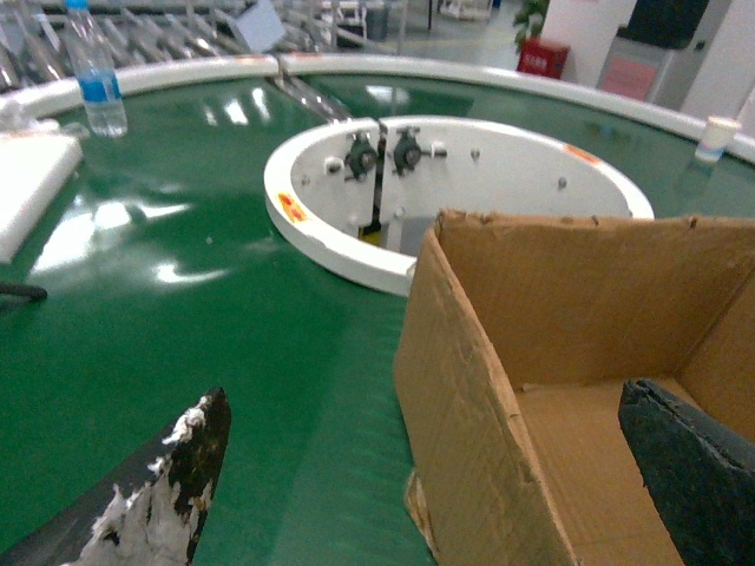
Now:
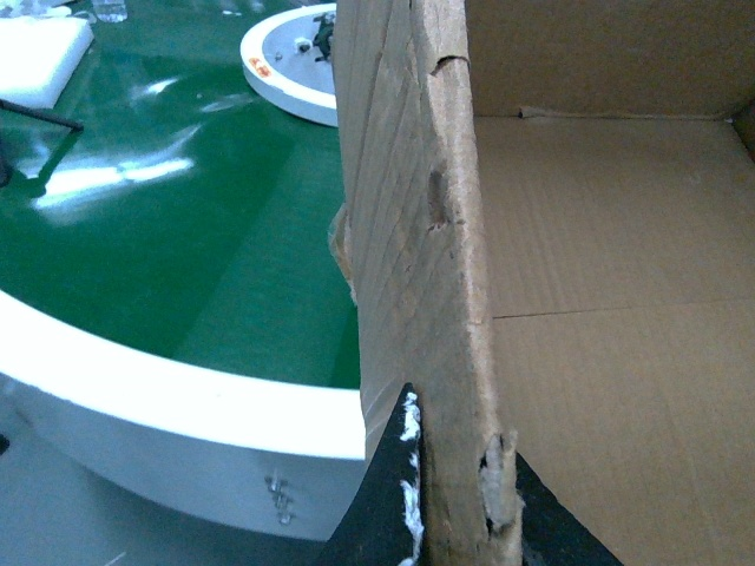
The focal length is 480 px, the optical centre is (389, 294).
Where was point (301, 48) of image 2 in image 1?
[331, 170]
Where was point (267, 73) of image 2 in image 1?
[300, 216]
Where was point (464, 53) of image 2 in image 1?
moved
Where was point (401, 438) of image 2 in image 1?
on the gripper
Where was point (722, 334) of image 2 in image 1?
out of view
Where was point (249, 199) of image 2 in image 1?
[289, 422]
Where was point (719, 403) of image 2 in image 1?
out of view
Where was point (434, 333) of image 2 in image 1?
moved
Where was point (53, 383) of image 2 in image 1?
out of view
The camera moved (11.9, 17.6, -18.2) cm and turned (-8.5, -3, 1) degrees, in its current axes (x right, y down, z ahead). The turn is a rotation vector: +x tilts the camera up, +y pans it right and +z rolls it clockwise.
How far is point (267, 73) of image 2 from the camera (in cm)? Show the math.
Match in image 1: (300, 216)
Lens distortion: small
Without the rotation = (300, 216) rotated by (8.5, 3, -1) degrees = (321, 143)
Parallax in y = 143 - 73 = 70 px
Pixels from centre = 143 - 294 = -151 px
Depth = (focal length * move down - pixels from centre * move ahead) / parallax = (480 * 17.6 - (-151) * (-18.2)) / 70 = (8448 - 2748.2) / 70 = 5699.8 / 70 = 81.4 cm
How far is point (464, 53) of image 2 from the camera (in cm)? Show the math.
Match in image 1: it moved, so can't triangulate
Estimated depth ≈ 7.6 cm
